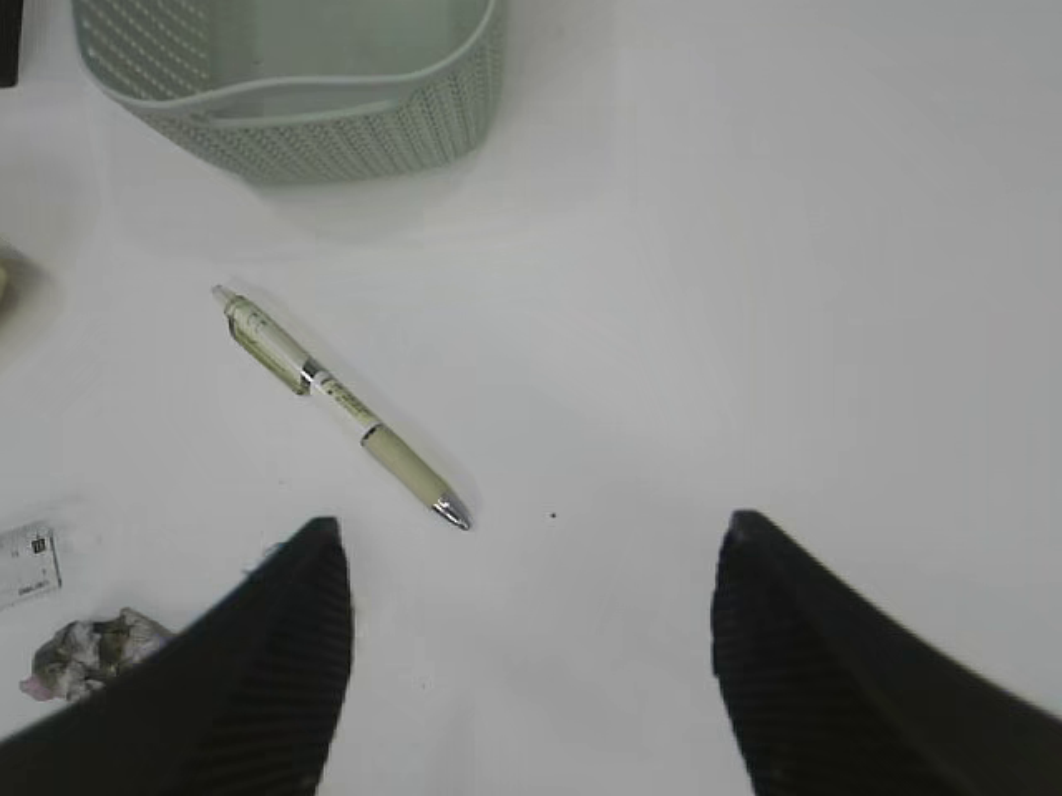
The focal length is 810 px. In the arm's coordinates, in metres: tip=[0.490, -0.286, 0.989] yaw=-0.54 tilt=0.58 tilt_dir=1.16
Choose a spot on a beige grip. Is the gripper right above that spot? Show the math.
Beige grip: at (382, 440)
Going straight down, the gripper lands at: (561, 506)
Error right in the image ≈ -0.070 m
Error up in the image ≈ 0.026 m
Image right, in the arm's axes = (cos(yaw), sin(yaw)) = (cos(-0.54), sin(-0.54)) = (0.858, -0.514)
Image up, in the arm's axes = (-sin(yaw), cos(yaw)) = (0.514, 0.858)
Move = error right · image right + error up · image up = -0.070 · (0.858, -0.514) + 0.026 · (0.514, 0.858) = (-0.047, 0.058) m
Target = tip + move = (0.490, -0.286) + (-0.047, 0.058) = (0.443, -0.228) m
Distance to move = √((-0.047)² + 0.058²) = 0.075 m
Lined up (within 0.02 m)? 0.075 ≥ 0.02, so no
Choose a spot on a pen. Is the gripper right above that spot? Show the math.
Pen: at (253, 327)
Going straight down, the gripper lands at: (561, 506)
Error right in the image ≈ -0.126 m
Error up in the image ≈ 0.074 m
Image right, in the arm's axes = (cos(yaw), sin(yaw)) = (cos(-0.54), sin(-0.54)) = (0.858, -0.514)
Image up, in the arm's axes = (-sin(yaw), cos(yaw)) = (0.514, 0.858)
Move = error right · image right + error up · image up = -0.126 · (0.858, -0.514) + 0.074 · (0.514, 0.858) = (-0.070, 0.128) m
Target = tip + move = (0.490, -0.286) + (-0.070, 0.128) = (0.420, -0.158) m
Distance to move = √((-0.070)² + 0.128²) = 0.146 m
Lined up (within 0.02 m)? 0.146 ≥ 0.02, so no
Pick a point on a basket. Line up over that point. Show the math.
Basket: at (277, 90)
Going straight down, the gripper lands at: (561, 506)
Error right in the image ≈ -0.086 m
Error up in the image ≈ 0.133 m
Image right, in the arm's axes = (cos(yaw), sin(yaw)) = (cos(-0.54), sin(-0.54)) = (0.858, -0.514)
Image up, in the arm's axes = (-sin(yaw), cos(yaw)) = (0.514, 0.858)
Move = error right · image right + error up · image up = -0.086 · (0.858, -0.514) + 0.133 · (0.514, 0.858) = (-0.005, 0.158) m
Target = tip + move = (0.490, -0.286) + (-0.005, 0.158) = (0.485, -0.128) m
Distance to move = √((-0.005)² + 0.158²) = 0.158 m
Already lined up (within 0.02 m)? 0.158 ≥ 0.02, so no
